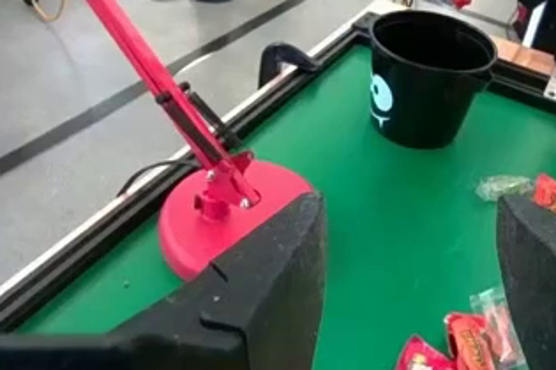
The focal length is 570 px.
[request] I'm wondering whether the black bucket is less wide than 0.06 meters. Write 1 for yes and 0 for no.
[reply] 0
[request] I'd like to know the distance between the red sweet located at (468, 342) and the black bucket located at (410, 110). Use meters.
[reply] 0.266 meters or so.
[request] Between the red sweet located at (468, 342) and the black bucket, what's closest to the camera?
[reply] The red sweet is closer.
